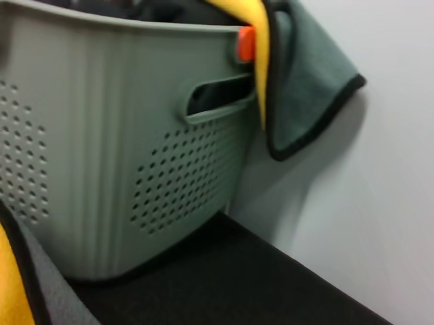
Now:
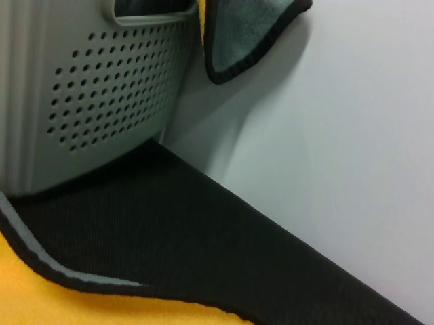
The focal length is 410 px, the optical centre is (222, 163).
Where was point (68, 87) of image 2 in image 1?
[148, 180]
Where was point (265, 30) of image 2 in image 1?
[322, 109]
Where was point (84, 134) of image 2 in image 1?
[161, 218]
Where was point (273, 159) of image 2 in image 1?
[341, 227]
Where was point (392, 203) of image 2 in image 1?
out of view
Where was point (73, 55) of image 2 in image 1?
[152, 154]
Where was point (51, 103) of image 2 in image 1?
[135, 196]
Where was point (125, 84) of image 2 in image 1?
[196, 169]
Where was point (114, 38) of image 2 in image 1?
[185, 133]
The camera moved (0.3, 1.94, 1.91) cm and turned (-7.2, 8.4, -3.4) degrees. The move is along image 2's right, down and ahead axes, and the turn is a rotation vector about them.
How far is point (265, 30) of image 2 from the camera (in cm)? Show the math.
Match in image 1: (322, 109)
Lens distortion: small
Without the rotation = (322, 109) rotated by (7.2, -8.4, 3.4) degrees = (266, 62)
Disparity in y = 62 - 30 = 32 px
Pixels from centre = 62 - 163 = -101 px
Depth = (focal length * move down - pixels from centre * move ahead) / disparity = (410 * 1.94 - (-101) * 1.91) / 32 = (795.4 - (-192.91)) / 32 = 988.31 / 32 = 30.9 cm
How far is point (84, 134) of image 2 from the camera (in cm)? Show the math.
Match in image 1: (161, 218)
Lens distortion: small
Without the rotation = (161, 218) rotated by (7.2, -8.4, 3.4) degrees = (97, 161)
Disparity in y = 161 - 134 = 27 px
Pixels from centre = 161 - 163 = -2 px
Depth = (focal length * move down - pixels from centre * move ahead) / disparity = (410 * 1.94 - (-2) * 1.91) / 27 = (795.4 - (-3.82)) / 27 = 799.22 / 27 = 29.6 cm
